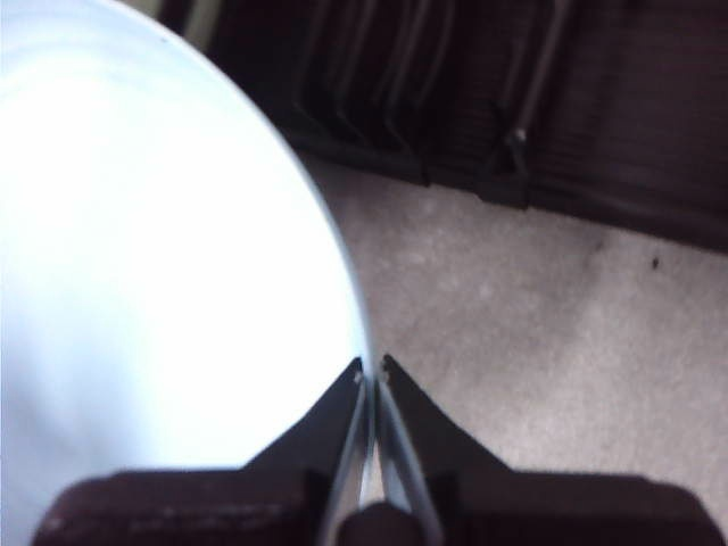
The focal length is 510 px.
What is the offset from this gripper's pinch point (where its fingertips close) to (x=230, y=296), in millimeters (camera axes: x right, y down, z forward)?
(-42, -23, 23)

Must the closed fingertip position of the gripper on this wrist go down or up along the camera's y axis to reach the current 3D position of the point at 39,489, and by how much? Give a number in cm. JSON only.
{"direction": "down", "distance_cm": 4.2}

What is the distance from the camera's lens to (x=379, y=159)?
265 millimetres

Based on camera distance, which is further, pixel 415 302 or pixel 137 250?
pixel 415 302

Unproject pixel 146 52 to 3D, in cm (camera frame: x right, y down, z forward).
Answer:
(-5.9, -5.7, 13.4)

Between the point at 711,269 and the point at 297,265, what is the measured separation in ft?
0.618

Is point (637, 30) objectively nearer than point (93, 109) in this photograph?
No

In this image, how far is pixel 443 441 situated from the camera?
88 mm

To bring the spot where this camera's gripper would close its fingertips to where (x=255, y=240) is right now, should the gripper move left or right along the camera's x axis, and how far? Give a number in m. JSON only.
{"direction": "left", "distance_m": 0.033}

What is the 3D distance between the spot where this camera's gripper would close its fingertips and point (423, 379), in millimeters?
149

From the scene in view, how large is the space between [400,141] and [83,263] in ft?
0.437

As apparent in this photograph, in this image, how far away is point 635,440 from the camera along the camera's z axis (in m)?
0.228

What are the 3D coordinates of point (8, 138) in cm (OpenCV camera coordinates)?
(-11.3, -4.1, 15.9)

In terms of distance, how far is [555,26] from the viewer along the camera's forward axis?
22.4 centimetres

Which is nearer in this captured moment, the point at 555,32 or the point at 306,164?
the point at 555,32

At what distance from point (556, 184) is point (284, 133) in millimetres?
153

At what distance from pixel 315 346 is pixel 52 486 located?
10.6 centimetres

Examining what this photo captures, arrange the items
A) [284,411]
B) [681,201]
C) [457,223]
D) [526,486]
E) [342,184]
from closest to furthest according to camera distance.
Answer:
[526,486] → [284,411] → [681,201] → [457,223] → [342,184]

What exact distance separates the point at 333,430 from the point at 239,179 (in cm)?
7.6

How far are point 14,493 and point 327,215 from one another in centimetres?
14.6

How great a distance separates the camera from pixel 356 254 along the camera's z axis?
0.291 metres

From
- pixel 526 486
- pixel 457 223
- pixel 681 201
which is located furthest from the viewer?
pixel 457 223

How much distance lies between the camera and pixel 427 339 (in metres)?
0.269

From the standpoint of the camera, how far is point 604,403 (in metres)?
0.234

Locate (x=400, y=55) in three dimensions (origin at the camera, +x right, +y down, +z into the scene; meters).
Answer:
(0.011, -0.088, 0.208)

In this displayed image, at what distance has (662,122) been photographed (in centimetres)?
23.2

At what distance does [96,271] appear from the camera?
16.1cm
